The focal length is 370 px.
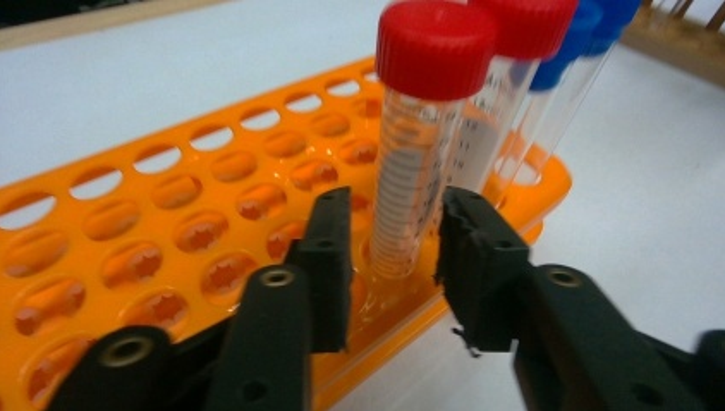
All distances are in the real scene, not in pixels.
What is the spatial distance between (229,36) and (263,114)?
184 mm

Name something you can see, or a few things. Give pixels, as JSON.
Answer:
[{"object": "red-capped clear plastic tube", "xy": [420, 147]}]

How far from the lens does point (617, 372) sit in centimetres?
4.8

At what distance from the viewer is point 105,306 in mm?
108

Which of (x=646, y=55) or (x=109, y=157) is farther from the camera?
(x=646, y=55)

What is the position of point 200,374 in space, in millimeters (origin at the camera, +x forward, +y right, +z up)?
(63, -28, -29)

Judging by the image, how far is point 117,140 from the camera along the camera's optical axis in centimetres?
22.6

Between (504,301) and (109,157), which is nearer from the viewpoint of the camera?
(504,301)

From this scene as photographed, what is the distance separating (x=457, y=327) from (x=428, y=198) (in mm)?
85

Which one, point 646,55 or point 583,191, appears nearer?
point 583,191

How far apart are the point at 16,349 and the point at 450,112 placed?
12.6 centimetres

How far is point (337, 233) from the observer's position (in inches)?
3.18

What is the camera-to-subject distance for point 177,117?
0.242 metres

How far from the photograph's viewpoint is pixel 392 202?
93mm

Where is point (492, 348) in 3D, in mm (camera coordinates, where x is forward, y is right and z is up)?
(79, 28, -30)

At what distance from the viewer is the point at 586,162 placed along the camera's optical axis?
0.227 meters

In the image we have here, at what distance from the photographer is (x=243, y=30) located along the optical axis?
324 millimetres

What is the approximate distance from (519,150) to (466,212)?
44 millimetres
